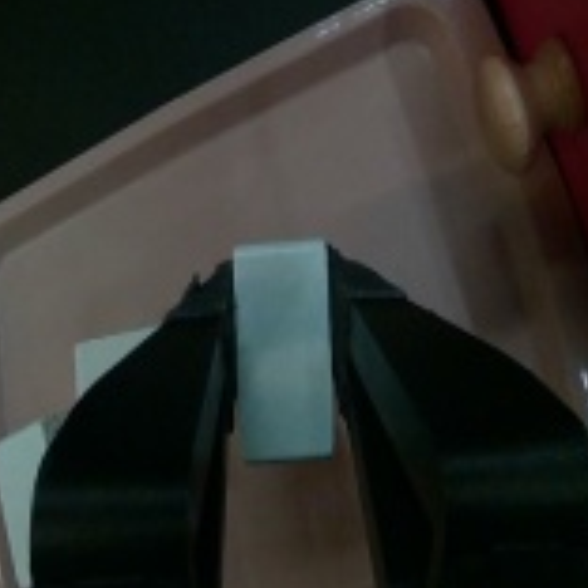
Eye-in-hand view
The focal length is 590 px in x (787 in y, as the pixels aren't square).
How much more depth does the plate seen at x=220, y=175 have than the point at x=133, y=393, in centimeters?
roughly 11.8 cm
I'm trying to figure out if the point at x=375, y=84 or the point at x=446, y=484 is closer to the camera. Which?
the point at x=446, y=484
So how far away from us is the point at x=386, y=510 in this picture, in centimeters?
roughly 11.3 cm
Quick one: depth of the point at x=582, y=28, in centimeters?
roughly 12.4 cm
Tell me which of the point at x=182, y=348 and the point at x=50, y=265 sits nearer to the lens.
the point at x=182, y=348
